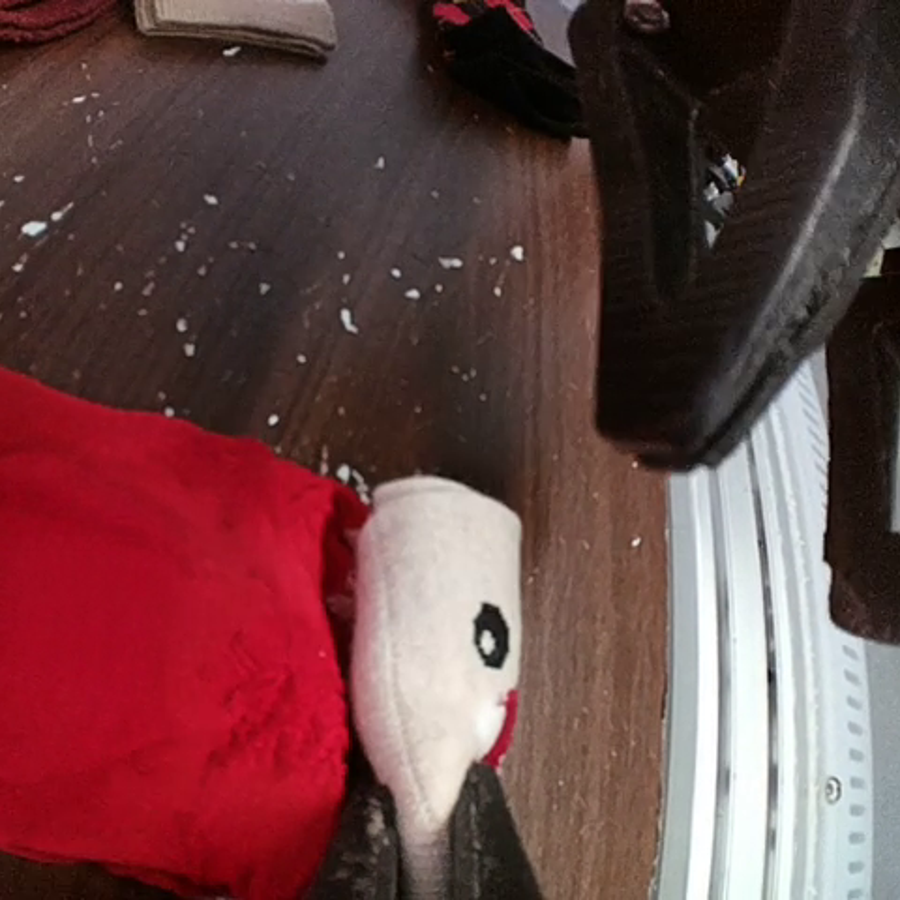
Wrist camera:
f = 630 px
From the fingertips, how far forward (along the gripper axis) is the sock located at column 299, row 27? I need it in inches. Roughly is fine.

6 in.

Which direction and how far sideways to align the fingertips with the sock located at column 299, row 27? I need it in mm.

Left: 44 mm.

